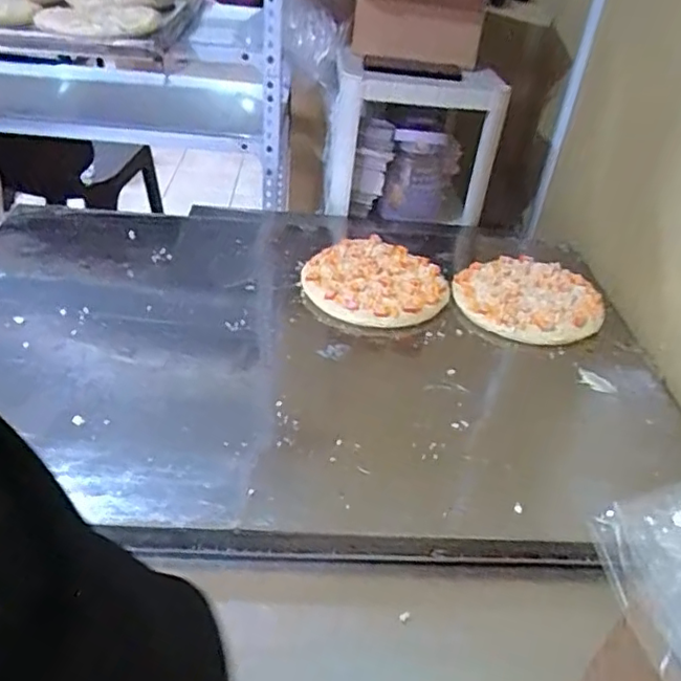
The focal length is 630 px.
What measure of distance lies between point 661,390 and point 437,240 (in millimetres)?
421

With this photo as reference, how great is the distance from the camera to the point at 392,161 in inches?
43.37

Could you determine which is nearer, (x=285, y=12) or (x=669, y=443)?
(x=669, y=443)

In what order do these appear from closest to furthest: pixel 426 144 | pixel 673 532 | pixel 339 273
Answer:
pixel 673 532 < pixel 339 273 < pixel 426 144

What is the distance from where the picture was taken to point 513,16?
1091 mm

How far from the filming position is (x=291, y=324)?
82.9cm

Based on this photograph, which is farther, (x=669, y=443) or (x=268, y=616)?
(x=669, y=443)

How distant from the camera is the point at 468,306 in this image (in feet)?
2.857

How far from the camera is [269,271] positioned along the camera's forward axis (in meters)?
0.946

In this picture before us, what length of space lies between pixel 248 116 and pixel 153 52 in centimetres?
31.0

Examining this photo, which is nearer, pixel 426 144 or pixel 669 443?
pixel 669 443

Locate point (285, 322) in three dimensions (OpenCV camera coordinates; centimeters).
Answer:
(-7.3, -2.4, 84.0)

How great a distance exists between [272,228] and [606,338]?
55.7 cm

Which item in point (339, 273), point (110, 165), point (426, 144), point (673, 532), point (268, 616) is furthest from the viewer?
point (110, 165)

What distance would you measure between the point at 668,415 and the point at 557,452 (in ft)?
0.491

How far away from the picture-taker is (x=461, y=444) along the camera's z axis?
26.45 inches

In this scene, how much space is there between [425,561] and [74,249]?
0.659 m

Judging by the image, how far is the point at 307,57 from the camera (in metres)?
1.177

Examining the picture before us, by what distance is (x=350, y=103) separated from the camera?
1051 mm

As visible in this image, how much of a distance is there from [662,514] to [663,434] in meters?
0.372

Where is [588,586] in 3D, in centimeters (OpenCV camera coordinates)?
(23.0, 22.8, 58.7)

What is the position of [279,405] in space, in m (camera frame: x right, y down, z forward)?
(-0.066, 0.071, 0.686)

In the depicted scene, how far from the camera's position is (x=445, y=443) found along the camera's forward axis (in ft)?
2.186
